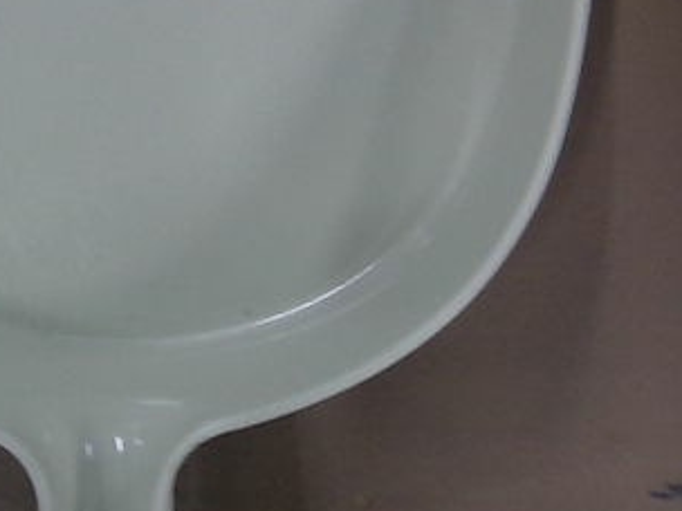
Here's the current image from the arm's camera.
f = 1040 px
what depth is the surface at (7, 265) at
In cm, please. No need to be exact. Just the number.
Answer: 28
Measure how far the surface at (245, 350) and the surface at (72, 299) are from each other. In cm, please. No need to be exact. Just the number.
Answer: 5
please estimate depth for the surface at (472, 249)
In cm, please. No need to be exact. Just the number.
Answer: 25
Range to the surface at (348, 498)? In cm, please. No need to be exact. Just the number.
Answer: 30
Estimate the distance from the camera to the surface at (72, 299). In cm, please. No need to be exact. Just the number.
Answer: 29
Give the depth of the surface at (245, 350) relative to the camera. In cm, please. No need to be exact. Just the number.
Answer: 28
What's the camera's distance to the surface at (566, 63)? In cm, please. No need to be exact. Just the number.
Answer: 25
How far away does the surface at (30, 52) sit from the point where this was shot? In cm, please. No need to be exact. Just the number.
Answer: 28
